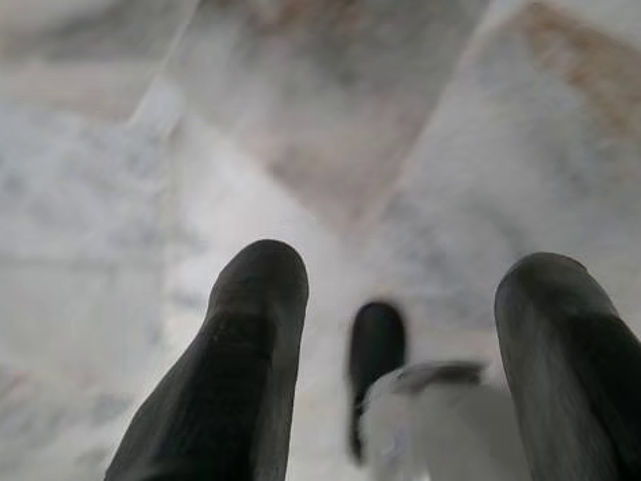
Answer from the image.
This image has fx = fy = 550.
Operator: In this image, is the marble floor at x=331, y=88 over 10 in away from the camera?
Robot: Yep
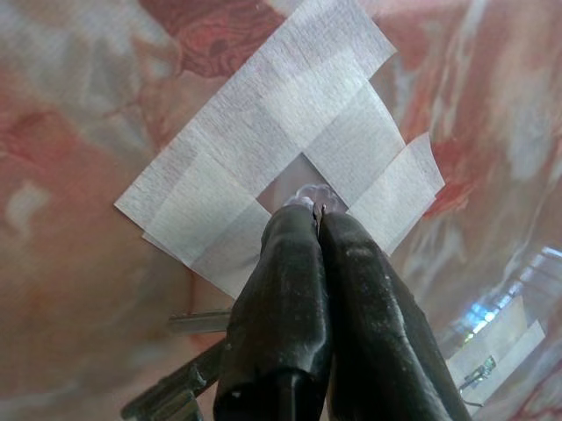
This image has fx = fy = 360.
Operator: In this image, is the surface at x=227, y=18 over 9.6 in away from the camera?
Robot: Nope
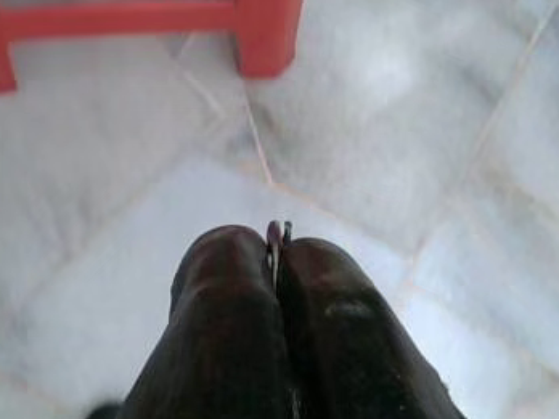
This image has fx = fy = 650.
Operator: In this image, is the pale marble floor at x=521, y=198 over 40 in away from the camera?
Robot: Nope
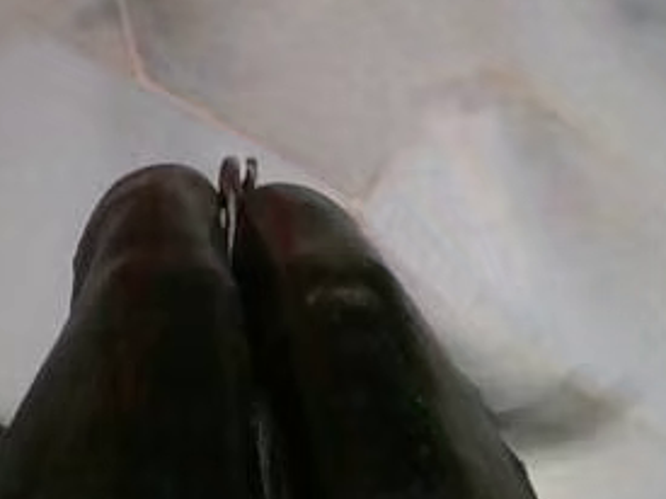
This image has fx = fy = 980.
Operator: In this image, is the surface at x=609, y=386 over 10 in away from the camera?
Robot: Yep
